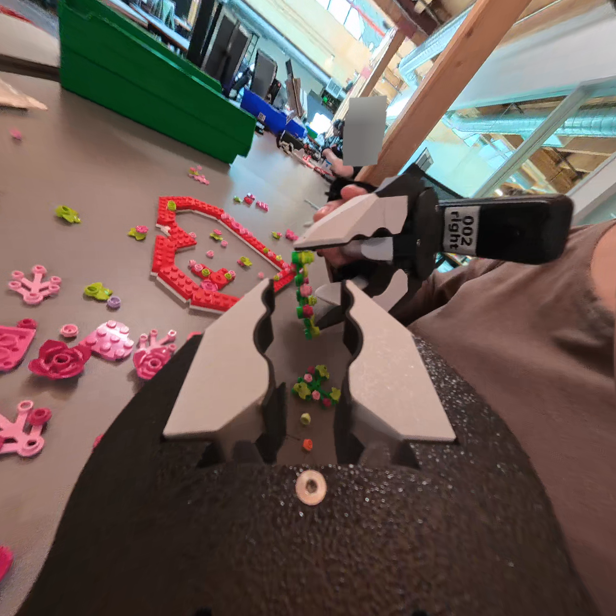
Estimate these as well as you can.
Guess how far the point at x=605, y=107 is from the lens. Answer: 234.6 centimetres
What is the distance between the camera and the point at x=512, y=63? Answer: 308.1 centimetres
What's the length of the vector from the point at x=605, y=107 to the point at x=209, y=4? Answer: 340.6 centimetres
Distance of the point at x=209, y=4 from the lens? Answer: 109.1 centimetres
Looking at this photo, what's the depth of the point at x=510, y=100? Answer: 298.7 centimetres
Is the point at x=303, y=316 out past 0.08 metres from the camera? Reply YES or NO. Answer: YES
